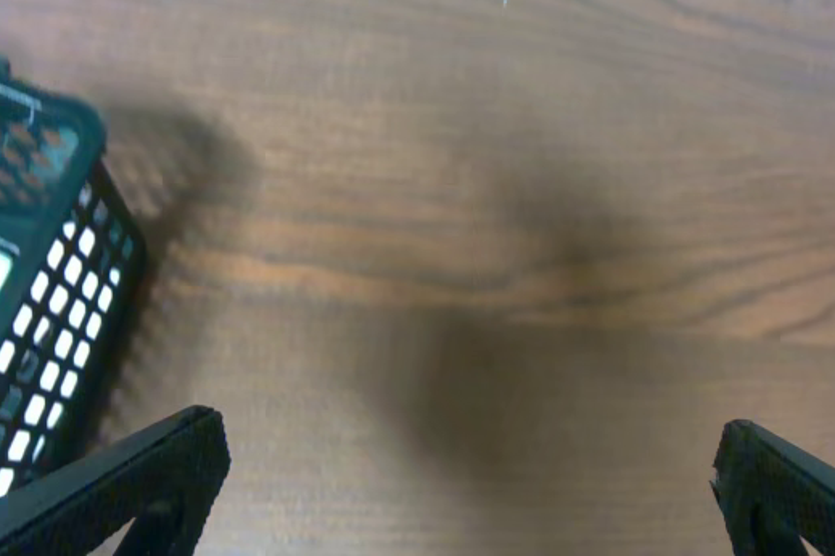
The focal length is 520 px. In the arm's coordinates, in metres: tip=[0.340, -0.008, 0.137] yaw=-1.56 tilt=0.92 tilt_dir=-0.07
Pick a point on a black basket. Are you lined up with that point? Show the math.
Black basket: at (44, 217)
Going straight down, the gripper lands at: (428, 504)
Gap right in the image ≈ -0.134 m
Gap up in the image ≈ 0.079 m
Image right, in the arm's axes = (cos(yaw), sin(yaw)) = (cos(-1.56), sin(-1.56)) = (0.011, -1.000)
Image up, in the arm's axes = (-sin(yaw), cos(yaw)) = (1.000, 0.011)
Move = gap right × image right + gap up × image up = -0.134 × (0.011, -1.000) + 0.079 × (1.000, 0.011) = (0.078, 0.135) m
Goal = tip + move = (0.340, -0.008) + (0.078, 0.135) = (0.418, 0.127) m
Distance to move = √(0.078² + 0.135²) = 0.156 m
Lined up (within 0.02 m)? 0.156 ≥ 0.02, so no
